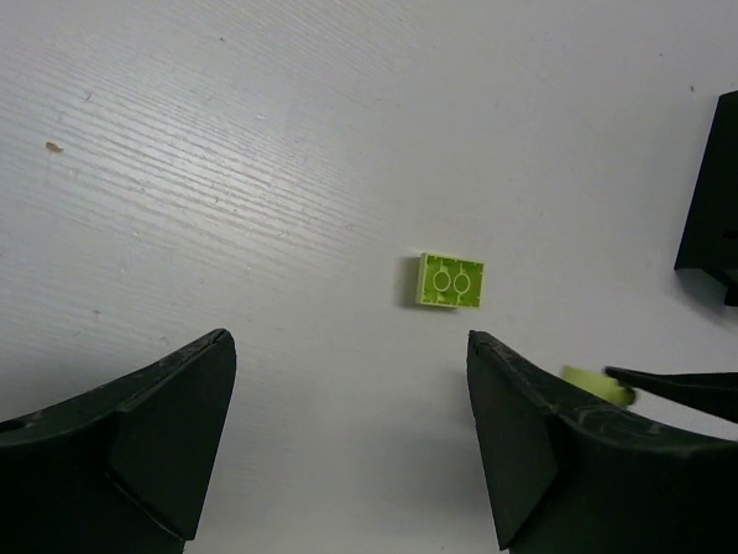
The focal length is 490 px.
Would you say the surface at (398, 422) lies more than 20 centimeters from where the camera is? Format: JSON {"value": true}
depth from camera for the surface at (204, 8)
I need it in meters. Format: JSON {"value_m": 0.255}
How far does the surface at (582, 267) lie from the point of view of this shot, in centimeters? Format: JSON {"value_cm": 39.9}
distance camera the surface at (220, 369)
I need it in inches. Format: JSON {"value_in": 5.3}
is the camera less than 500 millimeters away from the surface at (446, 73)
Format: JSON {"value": true}
